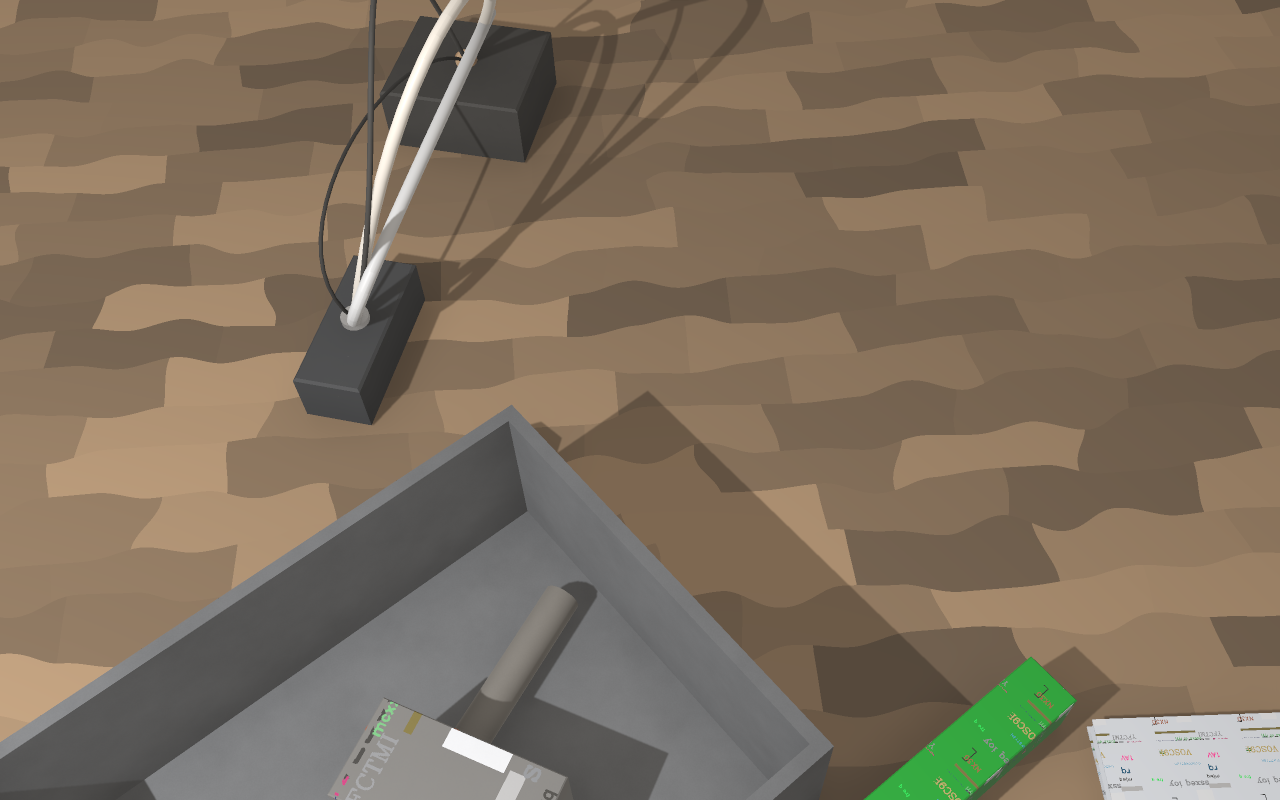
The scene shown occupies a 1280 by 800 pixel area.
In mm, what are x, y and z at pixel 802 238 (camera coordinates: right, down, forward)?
(138, -137, 1049)

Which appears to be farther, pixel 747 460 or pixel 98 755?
pixel 747 460

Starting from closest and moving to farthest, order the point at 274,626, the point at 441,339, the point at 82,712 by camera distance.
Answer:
1. the point at 82,712
2. the point at 274,626
3. the point at 441,339

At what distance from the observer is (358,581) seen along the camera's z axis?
0.809 m

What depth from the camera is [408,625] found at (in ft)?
2.787

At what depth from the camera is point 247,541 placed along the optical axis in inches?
35.24

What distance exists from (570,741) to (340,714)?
0.154 m

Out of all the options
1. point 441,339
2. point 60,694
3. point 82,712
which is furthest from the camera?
point 441,339

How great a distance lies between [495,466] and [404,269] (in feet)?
0.754

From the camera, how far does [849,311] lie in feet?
3.284

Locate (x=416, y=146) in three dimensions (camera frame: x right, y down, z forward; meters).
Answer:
(-0.204, -0.231, 1.124)

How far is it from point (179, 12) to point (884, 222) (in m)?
0.746

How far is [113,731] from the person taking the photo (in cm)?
73.6

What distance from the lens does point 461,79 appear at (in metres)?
0.956

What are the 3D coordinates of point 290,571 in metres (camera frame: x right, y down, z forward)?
(-0.213, 0.105, 0.751)

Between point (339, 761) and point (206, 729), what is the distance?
91 mm

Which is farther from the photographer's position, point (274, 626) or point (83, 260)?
point (83, 260)

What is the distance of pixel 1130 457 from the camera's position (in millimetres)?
913

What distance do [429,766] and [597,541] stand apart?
0.567 ft

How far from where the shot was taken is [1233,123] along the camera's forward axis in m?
1.113

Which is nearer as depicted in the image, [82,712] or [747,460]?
[82,712]

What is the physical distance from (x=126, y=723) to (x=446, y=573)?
0.228 m

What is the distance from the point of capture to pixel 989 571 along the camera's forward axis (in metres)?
0.863
